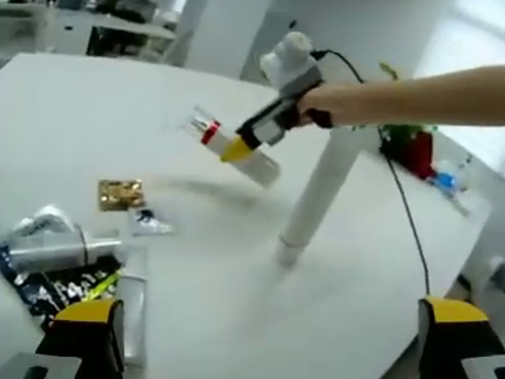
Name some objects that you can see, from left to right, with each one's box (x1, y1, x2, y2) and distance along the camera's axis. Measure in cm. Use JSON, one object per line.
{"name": "clear plastic bottle", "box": [8, 227, 122, 273], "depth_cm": 18.6}
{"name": "small silver packet", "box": [127, 206, 176, 236], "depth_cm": 32.1}
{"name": "clear plastic bottle", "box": [182, 106, 281, 188], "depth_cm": 39.9}
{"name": "white cardboard tube", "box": [277, 129, 359, 266], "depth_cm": 29.0}

